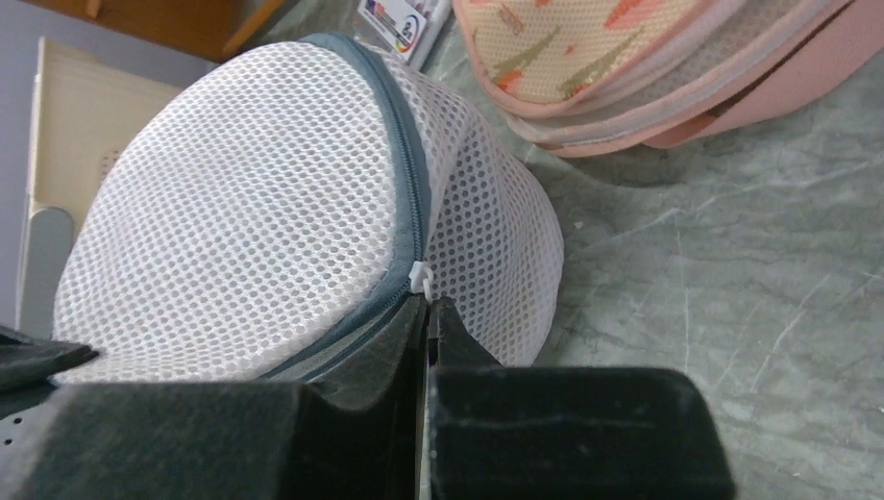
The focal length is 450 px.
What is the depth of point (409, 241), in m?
0.145
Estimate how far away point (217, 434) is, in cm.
3.1
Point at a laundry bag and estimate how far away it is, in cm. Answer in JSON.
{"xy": [317, 193], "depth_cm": 15.6}
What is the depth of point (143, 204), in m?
0.171
